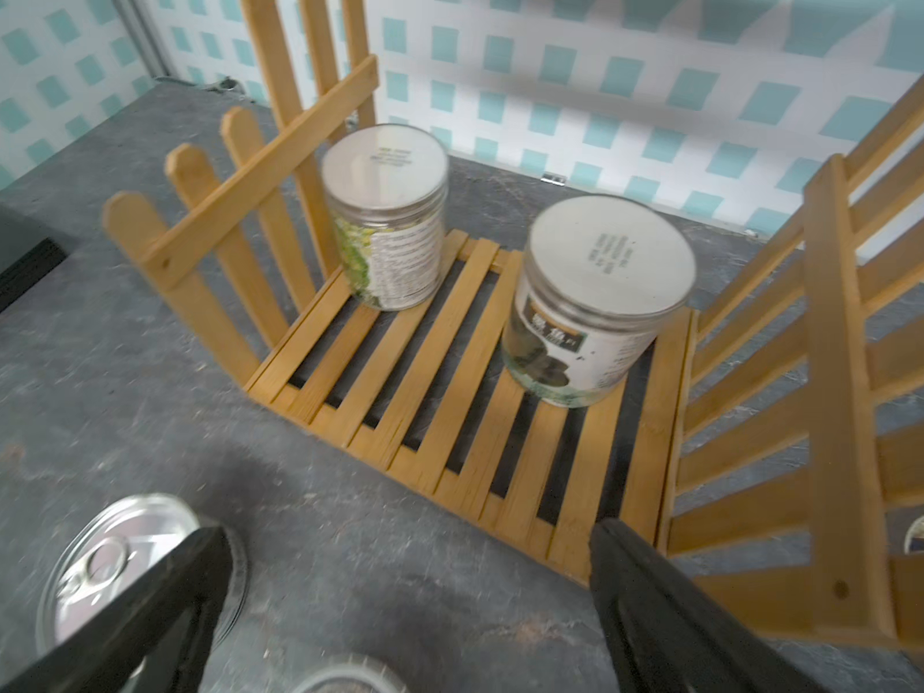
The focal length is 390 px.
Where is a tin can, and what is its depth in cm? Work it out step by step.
Position in the image: (387, 164)
Edges: (331, 215), (444, 219)
Size in the image = sqrt((444 - 331)^2 + (219 - 215)^2) = 113 px
Real size: about 7.6 cm
Distance from the camera = focal length * real size / size in the image = 390 * 7.6 / 113 = 26.2 cm
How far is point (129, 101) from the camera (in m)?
0.606
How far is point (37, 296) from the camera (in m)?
0.370
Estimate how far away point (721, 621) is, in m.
0.063
